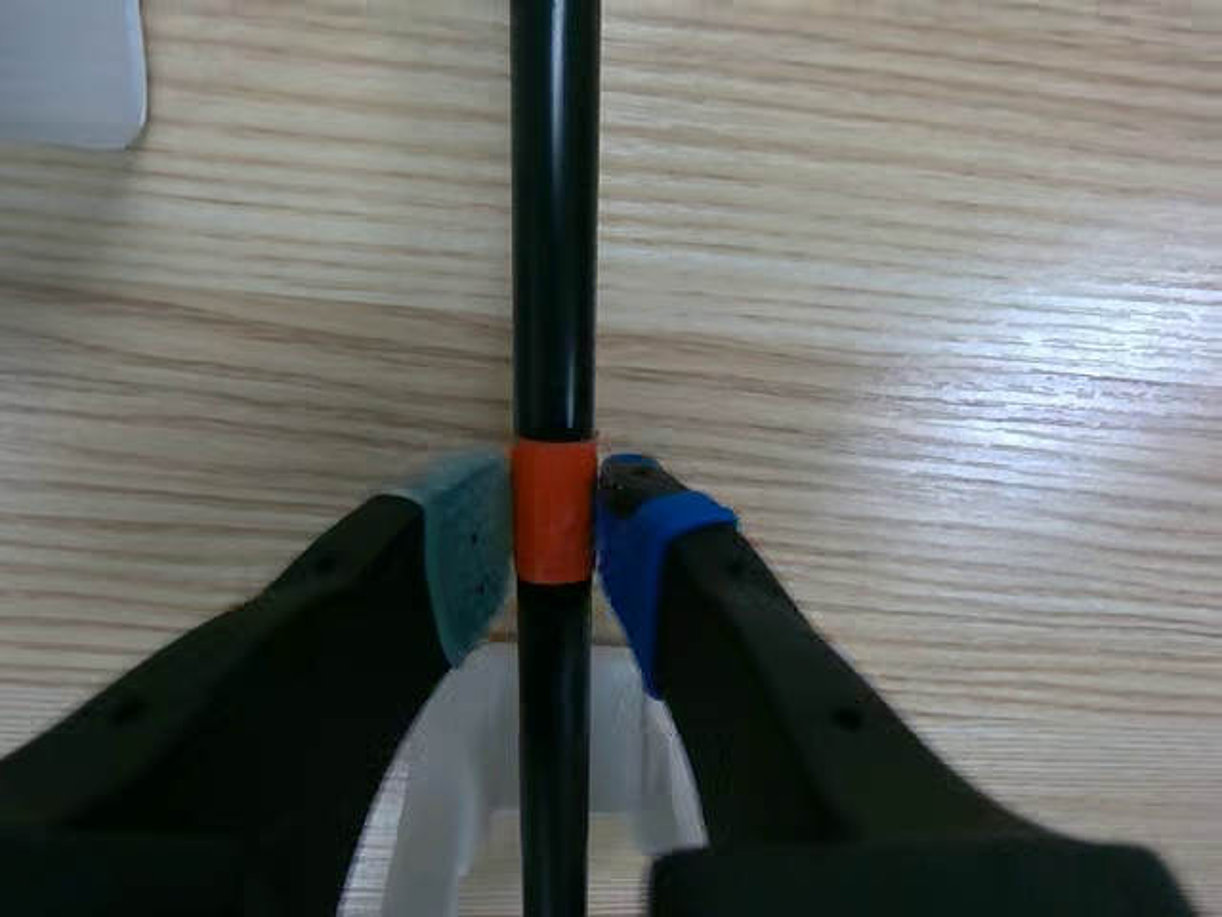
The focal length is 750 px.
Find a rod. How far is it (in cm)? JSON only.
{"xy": [554, 230], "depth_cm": 10.4}
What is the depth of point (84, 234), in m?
0.117
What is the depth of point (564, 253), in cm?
10.5
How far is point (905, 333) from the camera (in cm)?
13.7
